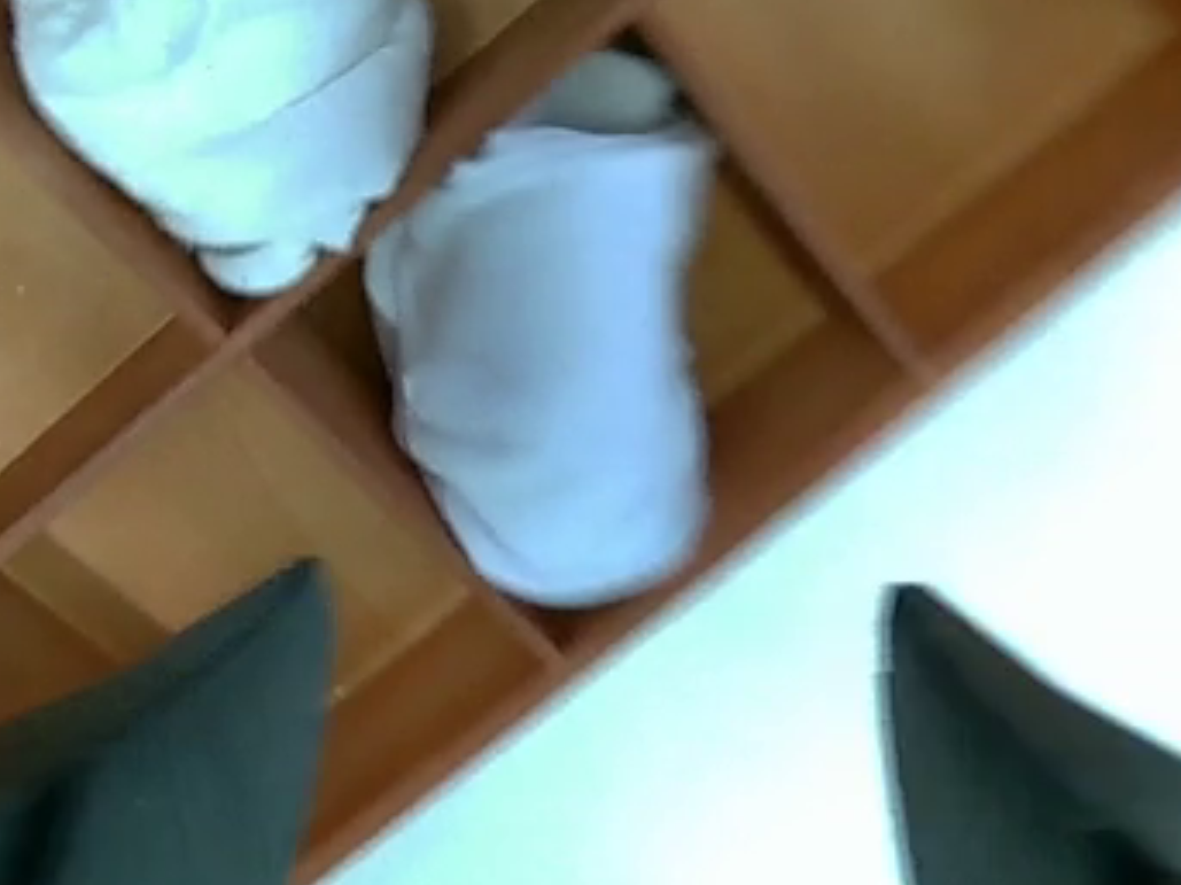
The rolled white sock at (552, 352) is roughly 5.6 cm across.
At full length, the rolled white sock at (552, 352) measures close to 8.8 cm.
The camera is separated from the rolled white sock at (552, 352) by 22.1 cm.
